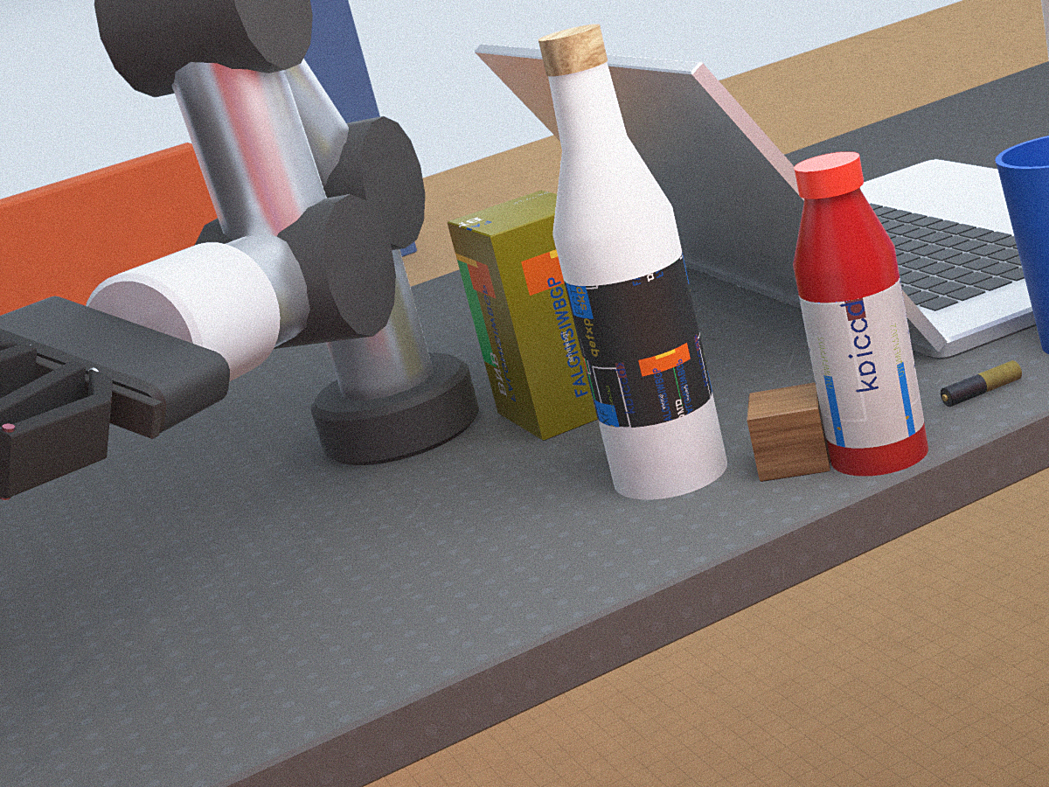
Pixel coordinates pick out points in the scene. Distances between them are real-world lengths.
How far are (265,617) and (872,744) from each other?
109.0 centimetres

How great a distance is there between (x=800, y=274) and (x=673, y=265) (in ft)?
0.204

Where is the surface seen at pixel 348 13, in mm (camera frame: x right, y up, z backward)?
(-487, 1050, -4212)

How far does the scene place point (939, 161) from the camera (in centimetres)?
120.8

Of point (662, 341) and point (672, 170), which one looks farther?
point (672, 170)

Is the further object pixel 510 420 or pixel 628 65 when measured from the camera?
pixel 510 420

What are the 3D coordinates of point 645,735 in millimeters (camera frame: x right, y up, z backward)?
(143, -403, -1796)

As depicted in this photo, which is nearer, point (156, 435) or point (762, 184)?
point (156, 435)

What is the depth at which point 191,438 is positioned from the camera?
1047mm

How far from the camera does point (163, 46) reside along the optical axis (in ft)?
2.539

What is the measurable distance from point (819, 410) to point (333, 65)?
3663mm

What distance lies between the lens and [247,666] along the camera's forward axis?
70.3cm

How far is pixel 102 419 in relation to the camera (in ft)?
2.042

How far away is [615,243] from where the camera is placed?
2.364 feet

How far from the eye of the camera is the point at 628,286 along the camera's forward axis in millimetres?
727

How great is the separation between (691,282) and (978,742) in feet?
2.571

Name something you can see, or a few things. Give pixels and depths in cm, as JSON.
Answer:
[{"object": "block", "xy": [788, 432], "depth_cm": 74.2}, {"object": "battery", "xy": [981, 383], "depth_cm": 78.4}]

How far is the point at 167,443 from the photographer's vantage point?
1.049m
